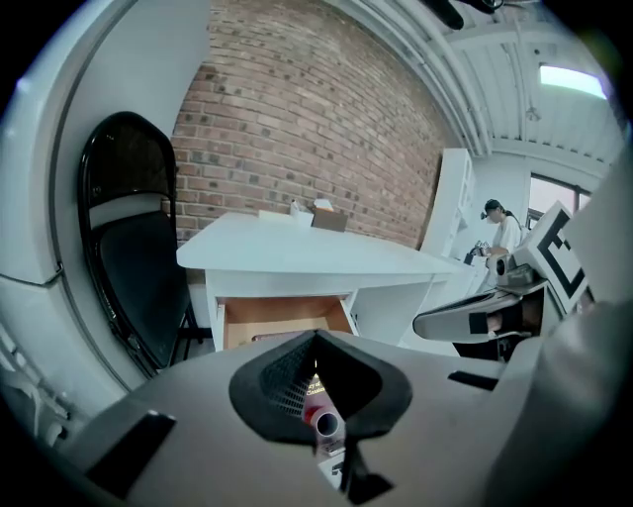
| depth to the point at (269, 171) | 0.651m |
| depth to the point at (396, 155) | 0.957m |
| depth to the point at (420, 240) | 1.523m |
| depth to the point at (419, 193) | 1.242m |
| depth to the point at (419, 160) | 1.099m |
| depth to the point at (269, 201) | 0.703m |
